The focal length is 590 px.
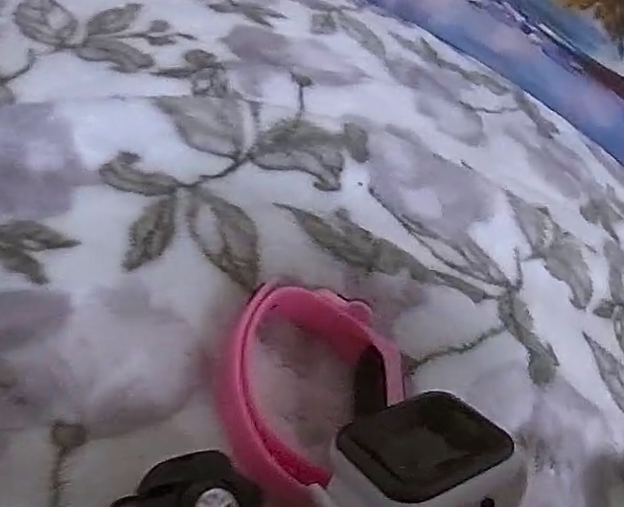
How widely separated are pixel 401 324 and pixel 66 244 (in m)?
0.106

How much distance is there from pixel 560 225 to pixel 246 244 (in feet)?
0.573

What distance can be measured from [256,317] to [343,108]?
13.1 cm

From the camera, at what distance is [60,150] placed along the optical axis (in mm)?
176

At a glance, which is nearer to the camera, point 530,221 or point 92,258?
point 92,258

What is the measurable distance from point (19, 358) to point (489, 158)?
23.2 centimetres

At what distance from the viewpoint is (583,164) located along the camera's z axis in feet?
1.116

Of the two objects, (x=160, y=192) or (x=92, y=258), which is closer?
(x=92, y=258)

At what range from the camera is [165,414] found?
0.141 m

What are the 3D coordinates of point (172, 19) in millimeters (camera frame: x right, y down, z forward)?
(-56, -111, 254)

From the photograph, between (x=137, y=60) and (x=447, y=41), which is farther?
(x=447, y=41)

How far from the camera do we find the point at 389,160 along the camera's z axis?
0.226 metres

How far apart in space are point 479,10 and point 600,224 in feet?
0.474

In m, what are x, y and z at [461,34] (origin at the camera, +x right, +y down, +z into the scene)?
(0.100, -0.143, 0.352)

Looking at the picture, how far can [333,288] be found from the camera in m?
0.185

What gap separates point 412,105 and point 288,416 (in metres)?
0.181

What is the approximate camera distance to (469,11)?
342mm

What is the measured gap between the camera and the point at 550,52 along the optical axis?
1.139 feet

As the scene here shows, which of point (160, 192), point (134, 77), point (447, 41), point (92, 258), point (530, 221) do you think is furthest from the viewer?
point (447, 41)

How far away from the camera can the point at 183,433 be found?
140 millimetres

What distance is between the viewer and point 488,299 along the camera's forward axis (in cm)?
21.9

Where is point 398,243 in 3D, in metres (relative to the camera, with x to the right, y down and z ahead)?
(0.031, -0.004, 0.213)

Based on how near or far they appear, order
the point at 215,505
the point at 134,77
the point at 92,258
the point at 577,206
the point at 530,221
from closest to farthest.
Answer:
the point at 215,505 < the point at 92,258 < the point at 134,77 < the point at 530,221 < the point at 577,206
